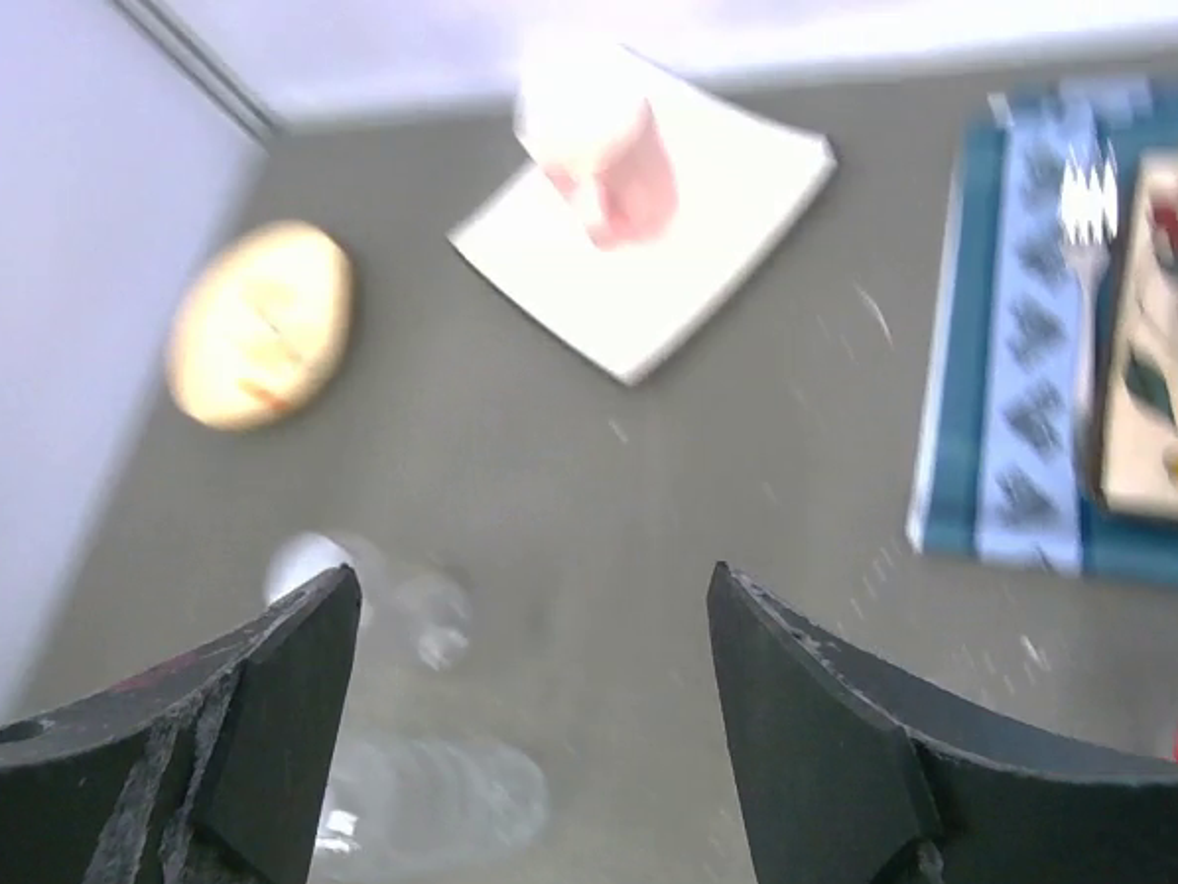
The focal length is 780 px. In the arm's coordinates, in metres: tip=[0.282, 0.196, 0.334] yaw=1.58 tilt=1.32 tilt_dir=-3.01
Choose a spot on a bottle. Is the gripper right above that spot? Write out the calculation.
Bottle: at (410, 806)
Spot straight below the gripper: (784, 738)
Offset right in the image: about -0.146 m
Offset up in the image: about -0.037 m
Image right, in the arm's axes = (cos(yaw), sin(yaw)) = (cos(1.58), sin(1.58)) = (-0.009, 1.000)
Image up, in the arm's axes = (-sin(yaw), cos(yaw)) = (-1.000, -0.009)
Move = offset right * image right + offset up * image up = -0.146 * (-0.009, 1.000) + (-0.037) * (-1.000, -0.009) = (0.038, -0.146) m
Target = tip + move = (0.282, 0.196) + (0.038, -0.146) = (0.320, 0.050) m
Distance to move = sqrt(0.038^2 + (-0.146)^2) = 0.151 m
Lined up (within 0.02 m)? 0.151 >= 0.02, so no
